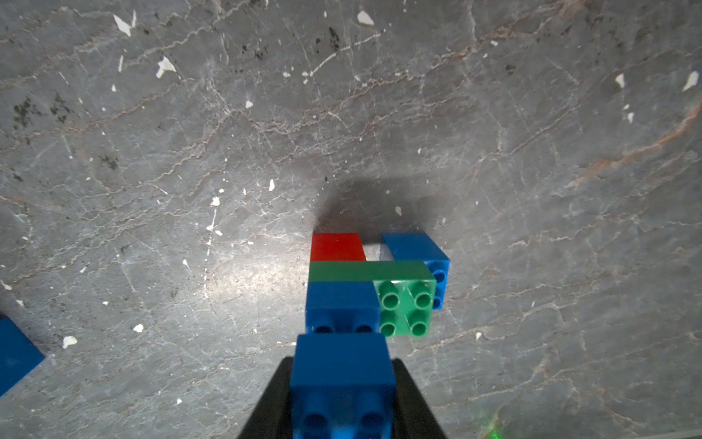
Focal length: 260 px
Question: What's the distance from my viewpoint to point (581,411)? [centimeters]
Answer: 26.2 centimeters.

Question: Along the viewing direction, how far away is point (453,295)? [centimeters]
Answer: 20.5 centimeters.

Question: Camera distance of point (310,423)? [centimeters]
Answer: 7.3 centimeters.

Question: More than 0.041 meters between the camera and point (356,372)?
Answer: Yes.

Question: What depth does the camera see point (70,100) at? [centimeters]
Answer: 14.1 centimeters.

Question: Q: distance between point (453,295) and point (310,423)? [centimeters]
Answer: 16.0 centimeters.

